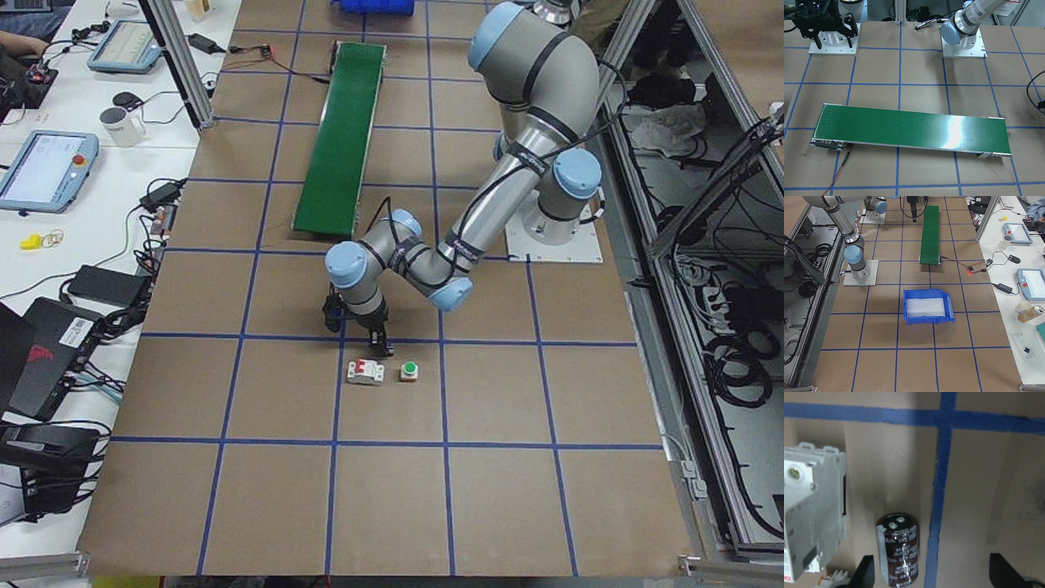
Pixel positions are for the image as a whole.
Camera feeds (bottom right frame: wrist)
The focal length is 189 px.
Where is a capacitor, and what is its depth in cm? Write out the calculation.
Pixel: (898, 554)
Edges: (878, 552), (919, 548)
Apparent size = √((919 − 878)² + (552 − 548)²) = 41 px
True size ≈ 3.0 cm
Distance from the camera = focal length × true size / apparent size = 189 × 3.0 / 41 = 13.8 cm
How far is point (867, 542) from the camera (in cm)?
16.9
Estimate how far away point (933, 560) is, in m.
0.170
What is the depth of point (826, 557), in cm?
13.6
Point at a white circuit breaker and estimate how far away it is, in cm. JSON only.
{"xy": [809, 515], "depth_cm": 10.5}
